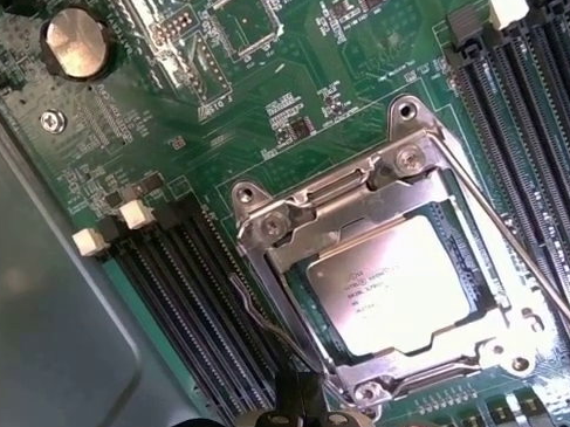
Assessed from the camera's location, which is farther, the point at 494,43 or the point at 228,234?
the point at 228,234

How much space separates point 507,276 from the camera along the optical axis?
0.148m

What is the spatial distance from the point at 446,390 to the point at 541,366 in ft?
0.106

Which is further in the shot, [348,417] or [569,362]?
[569,362]

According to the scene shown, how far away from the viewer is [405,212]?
140mm

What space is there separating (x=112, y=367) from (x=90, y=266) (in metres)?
0.037

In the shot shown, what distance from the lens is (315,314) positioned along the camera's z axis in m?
0.159

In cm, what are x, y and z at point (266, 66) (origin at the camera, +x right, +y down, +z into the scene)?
(-0.6, -4.4, 14.2)

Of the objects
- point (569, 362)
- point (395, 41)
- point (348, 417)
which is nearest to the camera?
point (348, 417)

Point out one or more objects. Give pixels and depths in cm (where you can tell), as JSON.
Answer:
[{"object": "green motherboard", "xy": [334, 63], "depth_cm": 13.9}, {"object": "thin wire lever", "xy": [258, 318]}, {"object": "coin battery", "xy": [76, 43], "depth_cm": 14.2}, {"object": "cpu", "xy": [398, 286], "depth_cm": 14.7}]

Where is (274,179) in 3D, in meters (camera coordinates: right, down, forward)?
(-0.004, -0.011, 0.151)

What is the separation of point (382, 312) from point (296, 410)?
50mm

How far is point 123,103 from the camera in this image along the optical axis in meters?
0.150

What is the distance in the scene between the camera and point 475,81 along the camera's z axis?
131mm

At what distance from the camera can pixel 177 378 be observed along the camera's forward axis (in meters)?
0.177

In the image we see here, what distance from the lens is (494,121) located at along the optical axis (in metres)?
0.135

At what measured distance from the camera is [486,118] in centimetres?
13.5

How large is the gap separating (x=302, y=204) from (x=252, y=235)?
21 millimetres
